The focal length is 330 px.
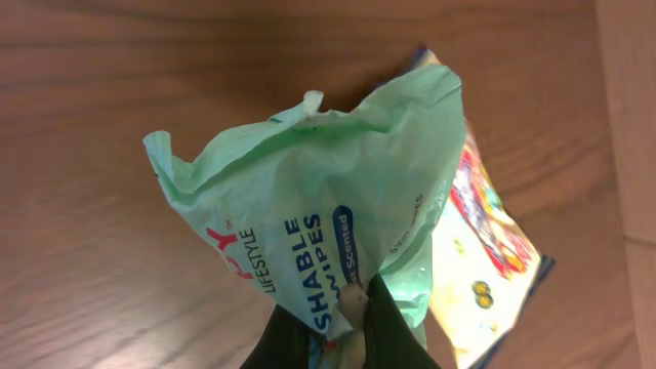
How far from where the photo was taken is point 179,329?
0.215 m

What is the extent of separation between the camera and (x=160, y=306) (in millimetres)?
210

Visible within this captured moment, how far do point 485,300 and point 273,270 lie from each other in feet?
0.726

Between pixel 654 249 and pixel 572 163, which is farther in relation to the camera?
pixel 654 249

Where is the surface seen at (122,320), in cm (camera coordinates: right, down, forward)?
(-12.5, 8.5, 20.3)

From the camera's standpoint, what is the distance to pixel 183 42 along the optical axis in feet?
0.673

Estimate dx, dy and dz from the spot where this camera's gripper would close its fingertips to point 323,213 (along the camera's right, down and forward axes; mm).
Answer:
(0, -28, -17)

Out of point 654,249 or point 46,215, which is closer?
point 46,215

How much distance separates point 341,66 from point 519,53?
183mm

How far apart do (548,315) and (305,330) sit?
1.261 ft

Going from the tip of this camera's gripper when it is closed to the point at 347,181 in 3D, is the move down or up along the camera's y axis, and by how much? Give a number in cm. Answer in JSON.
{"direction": "up", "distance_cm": 3.5}

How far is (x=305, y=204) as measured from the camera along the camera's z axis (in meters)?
0.078

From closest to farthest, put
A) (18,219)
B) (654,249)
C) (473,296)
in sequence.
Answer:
(18,219), (473,296), (654,249)

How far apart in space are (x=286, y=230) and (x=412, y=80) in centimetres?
6.5

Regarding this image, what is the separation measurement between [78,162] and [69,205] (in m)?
0.025

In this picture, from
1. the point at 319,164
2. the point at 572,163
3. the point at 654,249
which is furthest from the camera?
the point at 654,249

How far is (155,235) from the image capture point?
0.677ft

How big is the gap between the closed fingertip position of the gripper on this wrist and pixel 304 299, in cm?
2.2

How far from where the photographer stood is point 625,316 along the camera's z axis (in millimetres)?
395

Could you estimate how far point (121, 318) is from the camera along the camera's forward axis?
203 mm

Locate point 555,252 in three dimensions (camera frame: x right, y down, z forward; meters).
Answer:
(0.240, 0.073, 0.344)

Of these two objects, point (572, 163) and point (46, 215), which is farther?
point (572, 163)

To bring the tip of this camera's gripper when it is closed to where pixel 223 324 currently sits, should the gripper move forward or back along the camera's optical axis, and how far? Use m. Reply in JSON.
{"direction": "forward", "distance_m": 0.130}

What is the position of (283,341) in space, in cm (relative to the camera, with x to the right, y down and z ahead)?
(-0.8, 2.9, 6.0)

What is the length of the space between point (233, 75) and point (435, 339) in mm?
267

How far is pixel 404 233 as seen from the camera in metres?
0.089

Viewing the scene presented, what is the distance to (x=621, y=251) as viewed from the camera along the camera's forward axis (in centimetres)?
38.5
